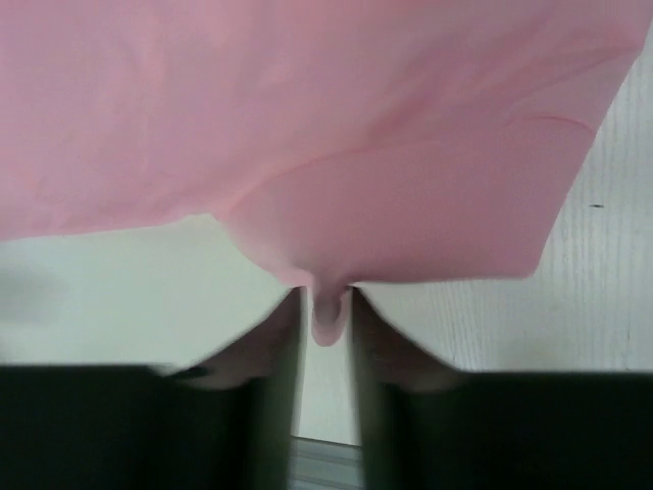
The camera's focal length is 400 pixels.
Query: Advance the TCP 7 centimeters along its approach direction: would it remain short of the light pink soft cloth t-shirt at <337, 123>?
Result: yes
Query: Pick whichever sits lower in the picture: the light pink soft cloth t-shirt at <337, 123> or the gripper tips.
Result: the gripper tips
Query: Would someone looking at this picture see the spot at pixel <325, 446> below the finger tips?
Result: yes
